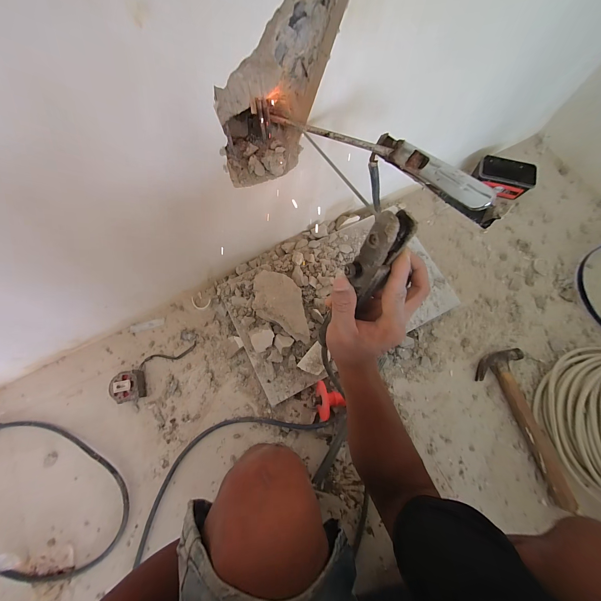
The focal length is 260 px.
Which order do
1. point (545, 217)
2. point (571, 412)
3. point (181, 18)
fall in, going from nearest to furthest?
point (181, 18), point (571, 412), point (545, 217)

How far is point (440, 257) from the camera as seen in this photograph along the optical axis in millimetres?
677

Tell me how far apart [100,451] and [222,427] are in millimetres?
267

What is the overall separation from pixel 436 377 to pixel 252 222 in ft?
1.757

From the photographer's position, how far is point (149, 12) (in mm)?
218

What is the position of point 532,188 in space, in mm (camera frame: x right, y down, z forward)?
(616, -297, 690)

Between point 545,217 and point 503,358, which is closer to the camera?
point 503,358

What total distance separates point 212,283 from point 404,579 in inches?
23.67

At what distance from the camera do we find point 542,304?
63.8 centimetres

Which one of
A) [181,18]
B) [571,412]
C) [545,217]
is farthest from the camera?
[545,217]

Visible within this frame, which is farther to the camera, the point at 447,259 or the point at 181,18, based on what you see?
the point at 447,259

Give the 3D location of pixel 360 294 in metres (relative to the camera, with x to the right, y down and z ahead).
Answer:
(0.058, -0.006, 0.250)

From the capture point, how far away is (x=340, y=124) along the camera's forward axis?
418 mm

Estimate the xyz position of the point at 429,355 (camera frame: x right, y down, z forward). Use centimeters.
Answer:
(29.7, 12.8, 60.0)

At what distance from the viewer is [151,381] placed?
60.0 cm

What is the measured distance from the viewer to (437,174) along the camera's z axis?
27.1 centimetres

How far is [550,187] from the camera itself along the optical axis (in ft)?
2.348

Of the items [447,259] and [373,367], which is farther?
[447,259]

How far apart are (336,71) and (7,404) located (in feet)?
2.997

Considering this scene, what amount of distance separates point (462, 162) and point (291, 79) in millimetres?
607

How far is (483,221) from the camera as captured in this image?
0.986 feet

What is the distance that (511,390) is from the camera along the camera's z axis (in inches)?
21.97

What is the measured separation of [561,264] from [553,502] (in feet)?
1.771
